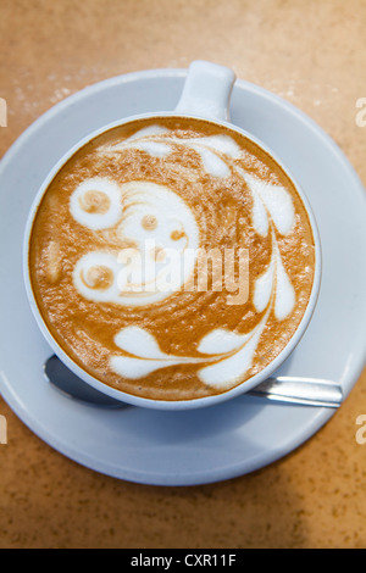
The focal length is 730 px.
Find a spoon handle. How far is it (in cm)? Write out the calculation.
Location: (300, 391)
Edge pixels: (250, 390), (342, 395)
Apparent size = √((342 − 250)² + (395 − 390)²) = 92 px
Actual size ≈ 3.4 cm
Depth = focal length × actual size / apparent size = 730 × 3.4 / 92 = 27.0 cm
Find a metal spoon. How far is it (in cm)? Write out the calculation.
Location: (264, 389)
Edge pixels: (46, 377), (342, 394)
Apparent size = √((342 − 46)² + (394 − 377)²) = 296 px
Actual size ≈ 11.1 cm
Depth = focal length × actual size / apparent size = 730 × 11.1 / 296 = 27.4 cm
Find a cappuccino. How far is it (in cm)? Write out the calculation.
Location: (171, 257)
Edge pixels: (39, 206), (305, 309)
Apparent size = √((305 − 39)² + (309 − 206)²) = 285 px
Actual size ≈ 9.9 cm
Depth = focal length × actual size / apparent size = 730 × 9.9 / 285 = 25.4 cm
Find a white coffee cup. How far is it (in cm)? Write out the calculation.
Location: (214, 110)
Edge pixels: (155, 407), (204, 61)
Apparent size = √((204 − 155)² + (407 − 61)²) = 349 px
Actual size ≈ 12.4 cm
Depth = focal length × actual size / apparent size = 730 × 12.4 / 349 = 25.9 cm
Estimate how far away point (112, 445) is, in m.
0.27
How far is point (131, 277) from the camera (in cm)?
25.3
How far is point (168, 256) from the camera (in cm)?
25.3
